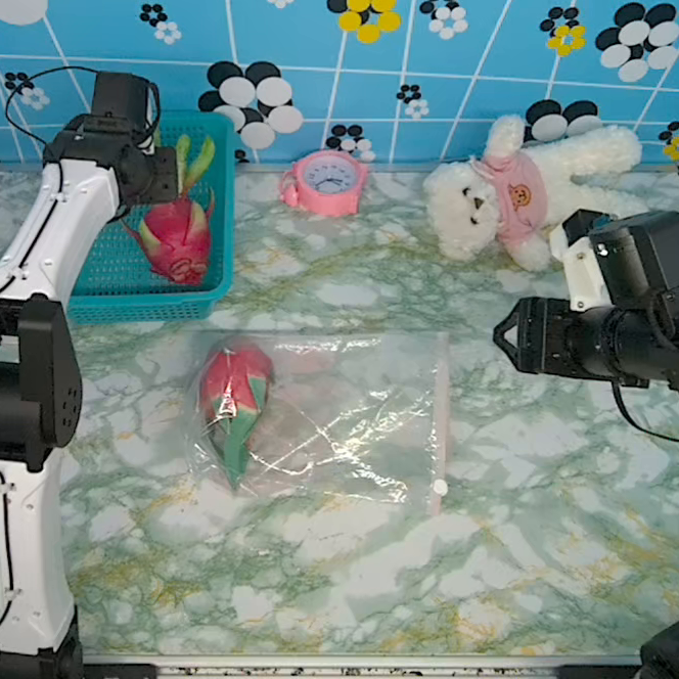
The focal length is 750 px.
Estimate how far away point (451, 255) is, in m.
1.11
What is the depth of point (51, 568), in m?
0.64
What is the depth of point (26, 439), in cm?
57.3
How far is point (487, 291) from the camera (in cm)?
108.1
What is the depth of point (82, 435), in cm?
94.0
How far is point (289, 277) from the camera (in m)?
1.10
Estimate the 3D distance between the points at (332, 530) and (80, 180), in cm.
49.4
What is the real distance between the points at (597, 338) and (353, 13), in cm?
62.7
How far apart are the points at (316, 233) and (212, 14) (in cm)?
35.3
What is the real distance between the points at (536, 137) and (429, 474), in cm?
62.9
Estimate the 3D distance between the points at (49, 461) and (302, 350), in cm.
43.8
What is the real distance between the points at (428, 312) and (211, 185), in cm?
35.2
